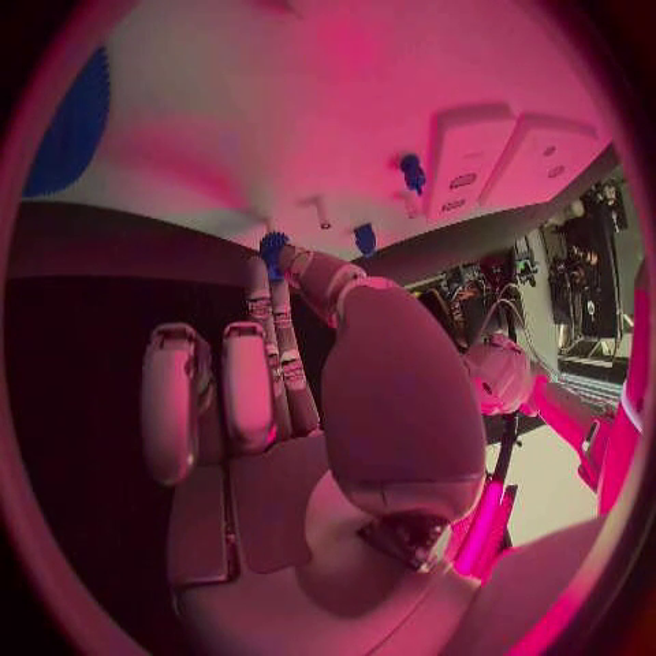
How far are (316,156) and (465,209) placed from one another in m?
0.173

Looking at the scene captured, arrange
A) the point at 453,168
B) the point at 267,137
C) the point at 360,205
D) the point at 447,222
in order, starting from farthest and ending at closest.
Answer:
the point at 447,222 > the point at 360,205 > the point at 453,168 > the point at 267,137

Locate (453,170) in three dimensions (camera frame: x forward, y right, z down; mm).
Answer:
(93, 92, -89)

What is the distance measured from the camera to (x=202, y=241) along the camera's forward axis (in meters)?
0.129

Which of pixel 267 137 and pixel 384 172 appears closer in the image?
pixel 267 137

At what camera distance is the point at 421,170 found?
9.4cm

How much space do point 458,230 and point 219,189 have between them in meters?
0.296

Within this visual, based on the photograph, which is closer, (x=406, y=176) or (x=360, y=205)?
(x=406, y=176)

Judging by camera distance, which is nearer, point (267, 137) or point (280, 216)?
point (267, 137)

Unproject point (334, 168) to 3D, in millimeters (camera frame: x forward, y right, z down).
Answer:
(98, 7, -78)

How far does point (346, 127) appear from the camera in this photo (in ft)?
0.233

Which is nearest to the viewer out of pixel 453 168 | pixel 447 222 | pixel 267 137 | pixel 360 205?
pixel 267 137

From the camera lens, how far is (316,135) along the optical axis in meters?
0.073

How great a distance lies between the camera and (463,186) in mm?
110

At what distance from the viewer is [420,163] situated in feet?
0.316

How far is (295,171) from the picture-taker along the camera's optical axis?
94 millimetres

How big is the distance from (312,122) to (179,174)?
7.0 cm

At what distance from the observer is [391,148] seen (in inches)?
3.38

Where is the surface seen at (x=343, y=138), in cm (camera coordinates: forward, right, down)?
(7.7, 1.1, -7.9)

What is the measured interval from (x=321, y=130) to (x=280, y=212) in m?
0.065

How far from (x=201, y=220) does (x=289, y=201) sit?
0.209ft

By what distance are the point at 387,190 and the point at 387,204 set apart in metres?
0.019

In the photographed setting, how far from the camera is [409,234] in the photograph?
213mm
